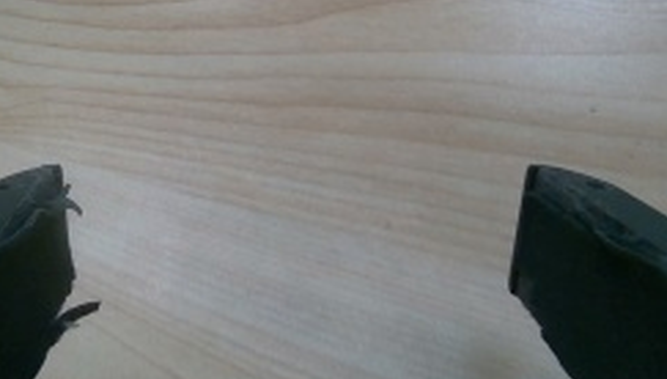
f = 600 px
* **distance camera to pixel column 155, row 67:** 0.174 m
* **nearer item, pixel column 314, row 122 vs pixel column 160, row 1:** pixel column 314, row 122
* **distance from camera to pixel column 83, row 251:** 0.144 m
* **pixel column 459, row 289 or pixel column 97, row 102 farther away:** pixel column 97, row 102
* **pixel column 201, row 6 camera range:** 0.187 m
